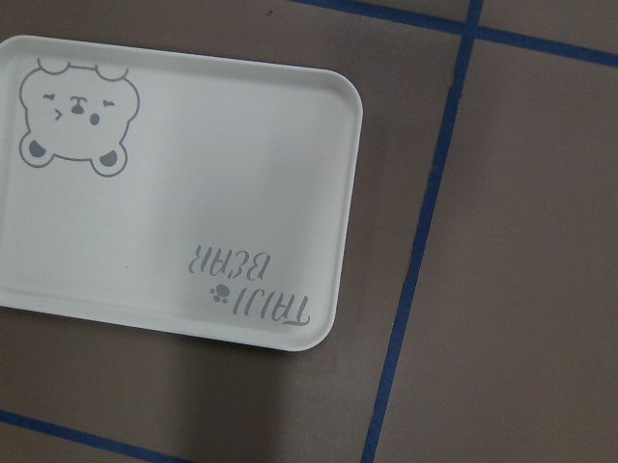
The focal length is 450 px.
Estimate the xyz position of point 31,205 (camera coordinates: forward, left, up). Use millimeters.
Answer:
(373, 233, 20)

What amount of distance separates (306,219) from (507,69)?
0.647 ft

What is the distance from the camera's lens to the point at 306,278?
0.36 meters

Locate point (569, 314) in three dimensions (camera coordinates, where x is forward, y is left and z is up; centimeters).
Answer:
(35.4, -20.6, -6.8)

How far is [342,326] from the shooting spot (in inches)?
14.29

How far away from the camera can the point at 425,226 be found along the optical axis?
1.173 ft

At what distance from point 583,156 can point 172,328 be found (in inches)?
13.99

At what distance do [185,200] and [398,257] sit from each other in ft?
0.59

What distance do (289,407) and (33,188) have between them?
0.28 meters

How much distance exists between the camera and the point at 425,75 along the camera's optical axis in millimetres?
354

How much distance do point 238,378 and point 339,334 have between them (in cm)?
9.1

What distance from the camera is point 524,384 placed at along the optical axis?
0.36 m

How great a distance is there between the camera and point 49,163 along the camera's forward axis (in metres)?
0.37

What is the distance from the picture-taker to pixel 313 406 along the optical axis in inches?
14.43

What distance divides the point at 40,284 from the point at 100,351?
76 mm

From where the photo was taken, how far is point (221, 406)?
37.0 centimetres

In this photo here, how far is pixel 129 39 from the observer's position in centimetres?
36.7

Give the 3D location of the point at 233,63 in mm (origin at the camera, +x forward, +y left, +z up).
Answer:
(358, 62, 134)
